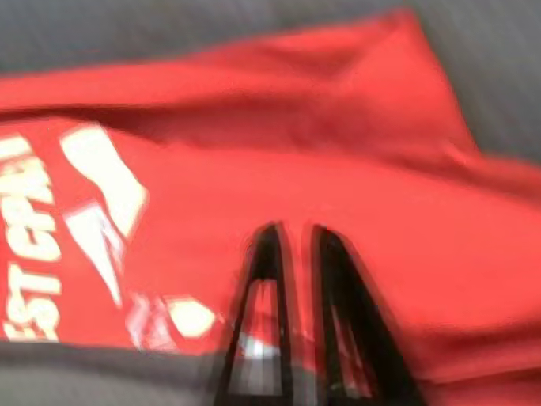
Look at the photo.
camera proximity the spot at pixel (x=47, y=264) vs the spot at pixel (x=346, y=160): spot at pixel (x=346, y=160)
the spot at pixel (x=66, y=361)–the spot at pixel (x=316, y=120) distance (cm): 15.2
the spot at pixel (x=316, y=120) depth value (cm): 18.0
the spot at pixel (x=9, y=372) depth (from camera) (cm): 22.5
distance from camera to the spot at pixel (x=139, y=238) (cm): 18.9
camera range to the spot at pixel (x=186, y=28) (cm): 20.5
